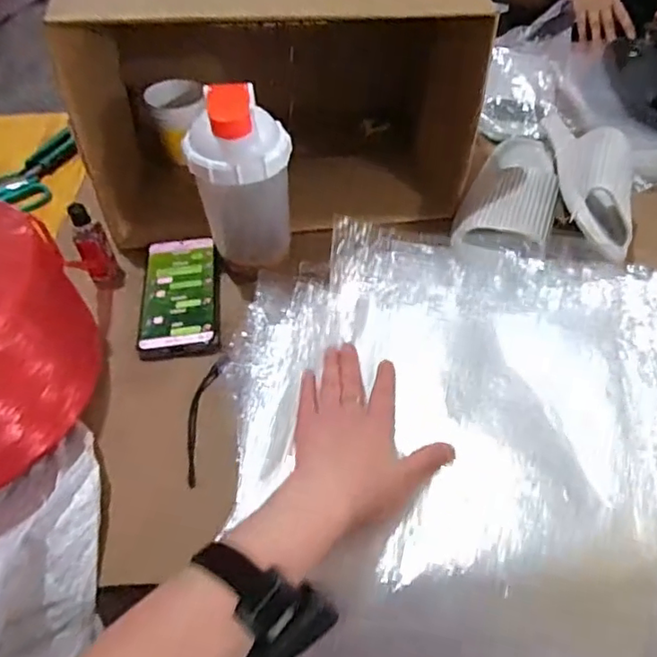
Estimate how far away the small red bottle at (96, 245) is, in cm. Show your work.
Opposite edges: (72, 203), (110, 289)
Physical size parallel to the image plane ≈ 9.6 cm
Size in pixels = √((110 - 72)² + (289 - 203)²) = 94 px
Focal length ≈ 590 px
Depth = focal length × physical size / size in pixels = 590 × 9.6 / 94 = 60.3 cm
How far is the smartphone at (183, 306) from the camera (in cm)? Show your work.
Opposite edges: (178, 241), (178, 357)
Physical size parallel to the image plane ≈ 12.3 cm
Size in pixels = 357 - 241 = 116 px
Depth = focal length × physical size / size in pixels = 590 × 12.3 / 116 = 62.6 cm
